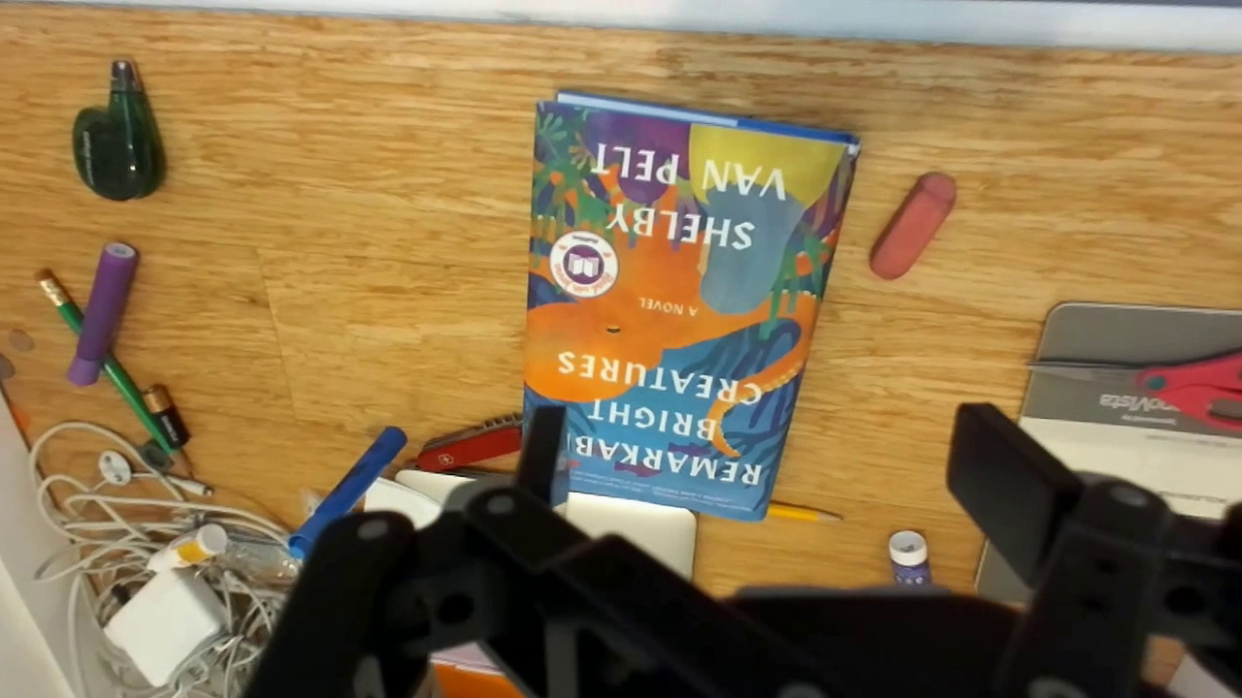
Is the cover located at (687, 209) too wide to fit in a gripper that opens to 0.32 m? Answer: No.
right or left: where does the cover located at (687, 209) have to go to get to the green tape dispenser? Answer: left
